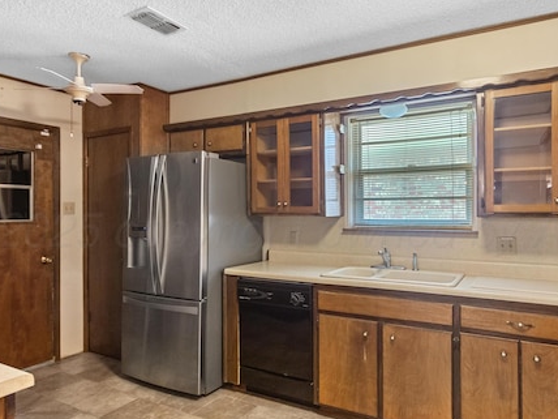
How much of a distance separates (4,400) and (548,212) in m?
2.59

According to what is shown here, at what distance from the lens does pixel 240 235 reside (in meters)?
3.40

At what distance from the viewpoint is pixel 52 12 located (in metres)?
2.55

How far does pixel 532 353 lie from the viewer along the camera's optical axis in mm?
2045

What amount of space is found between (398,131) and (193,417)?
8.20 ft

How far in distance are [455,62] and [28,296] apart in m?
3.90

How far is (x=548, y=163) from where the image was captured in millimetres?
2354

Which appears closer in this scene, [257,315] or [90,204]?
[257,315]

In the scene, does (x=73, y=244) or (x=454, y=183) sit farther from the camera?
(x=73, y=244)

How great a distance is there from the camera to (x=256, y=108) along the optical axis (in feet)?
12.1

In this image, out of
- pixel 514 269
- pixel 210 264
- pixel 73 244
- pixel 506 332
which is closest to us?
pixel 506 332

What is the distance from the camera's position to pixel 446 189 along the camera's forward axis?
2947 millimetres

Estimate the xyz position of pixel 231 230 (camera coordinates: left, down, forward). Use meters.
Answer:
(0.37, 0.17, 3.30)

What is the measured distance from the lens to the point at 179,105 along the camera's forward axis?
4.13 metres

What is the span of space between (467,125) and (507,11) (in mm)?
715

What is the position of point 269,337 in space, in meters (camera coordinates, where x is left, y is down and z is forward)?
(0.07, 0.92, 2.94)

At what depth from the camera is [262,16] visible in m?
2.60

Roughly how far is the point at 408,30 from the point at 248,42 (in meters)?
1.08

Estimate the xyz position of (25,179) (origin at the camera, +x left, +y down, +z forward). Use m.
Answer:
(2.19, -0.25, 3.73)

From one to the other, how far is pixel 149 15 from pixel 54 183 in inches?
80.7

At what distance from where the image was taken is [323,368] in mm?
2698

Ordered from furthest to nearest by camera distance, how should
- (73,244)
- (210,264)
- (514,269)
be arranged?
(73,244) → (210,264) → (514,269)
